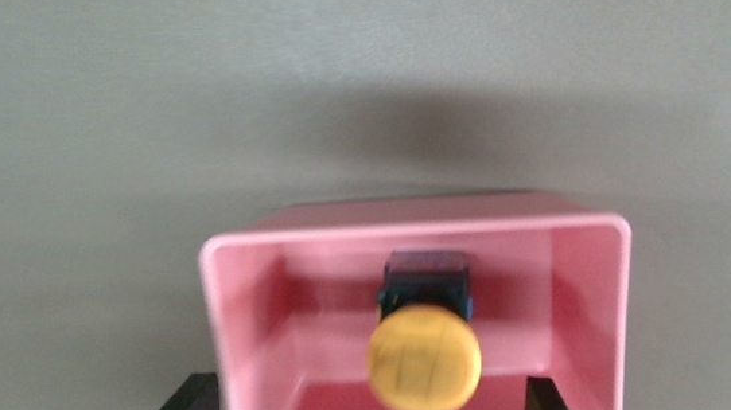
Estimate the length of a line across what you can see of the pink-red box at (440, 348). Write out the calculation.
True span ≈ 14.4 cm
Opposite edges: (218, 361), (623, 338)
Apparent span = sqrt((623 - 218)^2 + (361 - 338)^2) = 406 px
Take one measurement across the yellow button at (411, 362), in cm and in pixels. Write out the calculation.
True span ≈ 3.8 cm
Opposite edges: (368, 362), (481, 362)
Apparent span = 481 - 368 = 113 px
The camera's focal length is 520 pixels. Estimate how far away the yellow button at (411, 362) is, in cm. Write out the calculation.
Depth = focal length * true span / apparent span = 520 * 3.8 / 113 = 17.5 cm
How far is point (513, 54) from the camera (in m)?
0.228
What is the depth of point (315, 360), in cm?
26.1
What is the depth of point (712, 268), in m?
0.251
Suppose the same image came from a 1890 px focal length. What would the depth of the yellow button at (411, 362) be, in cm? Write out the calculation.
Depth = focal length * true span / apparent span = 1890 * 3.8 / 113 = 63.6 cm
